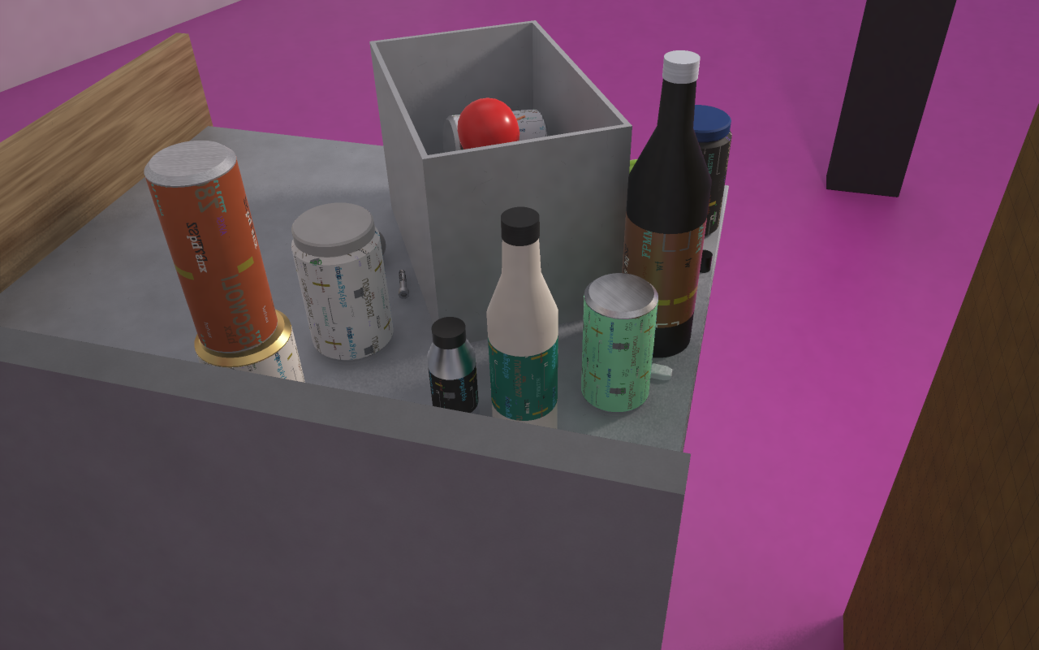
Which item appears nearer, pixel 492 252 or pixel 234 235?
pixel 234 235

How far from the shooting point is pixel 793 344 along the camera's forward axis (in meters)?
2.27

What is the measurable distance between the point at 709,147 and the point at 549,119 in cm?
19.4

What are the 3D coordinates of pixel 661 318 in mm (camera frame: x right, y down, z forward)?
(141, -7, 842)

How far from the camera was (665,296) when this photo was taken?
2.708 ft

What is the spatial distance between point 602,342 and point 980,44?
3911 millimetres

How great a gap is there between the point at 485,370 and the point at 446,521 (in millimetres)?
519

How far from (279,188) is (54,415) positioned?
32.54 inches

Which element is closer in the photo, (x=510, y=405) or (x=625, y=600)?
(x=625, y=600)

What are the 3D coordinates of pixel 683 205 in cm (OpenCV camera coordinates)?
(14.6, -10.7, 76.3)

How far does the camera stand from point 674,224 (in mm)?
775

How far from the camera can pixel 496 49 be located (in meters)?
1.02

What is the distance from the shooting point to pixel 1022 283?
37.32 inches

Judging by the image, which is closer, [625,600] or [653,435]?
[625,600]

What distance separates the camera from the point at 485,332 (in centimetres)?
89.8

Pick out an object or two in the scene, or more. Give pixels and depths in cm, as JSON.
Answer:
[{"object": "bottle", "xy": [670, 207], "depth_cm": 76.4}, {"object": "jar", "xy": [342, 280], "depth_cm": 81.3}]

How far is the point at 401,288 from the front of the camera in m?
0.96

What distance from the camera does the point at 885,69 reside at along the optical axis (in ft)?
8.53
